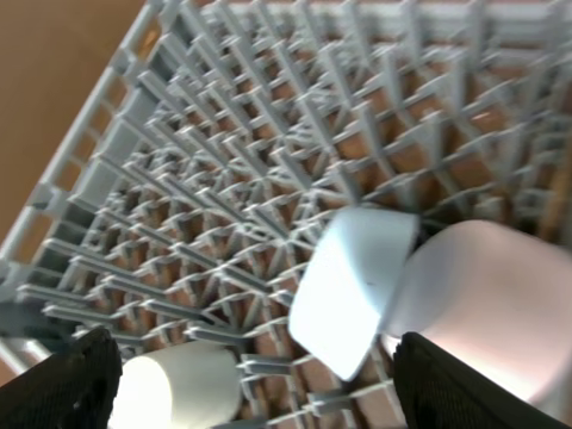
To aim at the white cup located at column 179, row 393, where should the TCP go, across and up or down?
2.1 in left, 6.5 in down.
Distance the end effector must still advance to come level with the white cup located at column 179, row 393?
4.8 in.
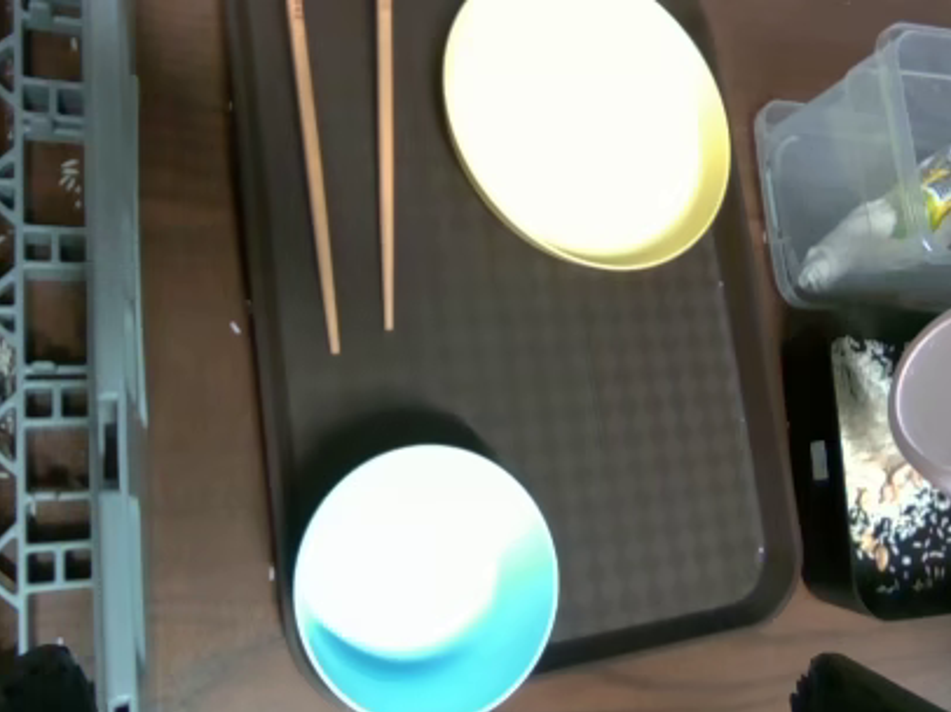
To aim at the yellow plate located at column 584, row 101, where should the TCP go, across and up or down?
3.3 in right, 1.8 in up.
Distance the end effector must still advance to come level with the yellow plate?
16.2 in.
